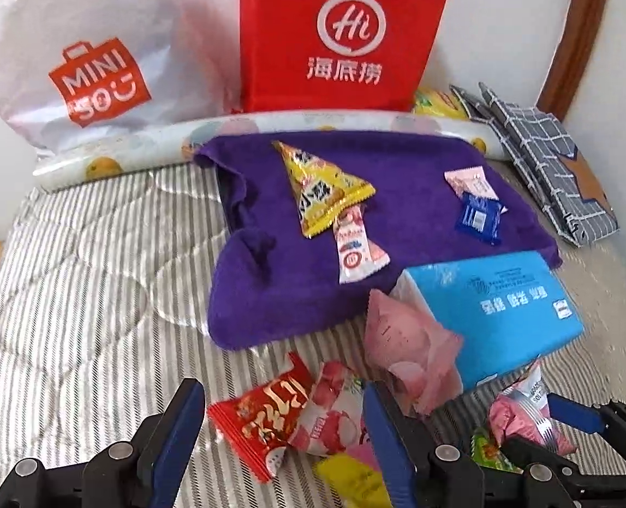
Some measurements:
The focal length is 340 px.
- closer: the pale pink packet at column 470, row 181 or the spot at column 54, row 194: The spot at column 54, row 194
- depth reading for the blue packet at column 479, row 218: 13 inches
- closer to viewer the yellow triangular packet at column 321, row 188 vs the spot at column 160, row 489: The spot at column 160, row 489
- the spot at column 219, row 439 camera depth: 7 inches
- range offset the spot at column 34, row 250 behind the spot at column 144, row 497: 7 inches
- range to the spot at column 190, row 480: 6 inches
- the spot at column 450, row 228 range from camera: 13 inches
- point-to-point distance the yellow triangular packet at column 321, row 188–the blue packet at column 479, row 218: 7 inches
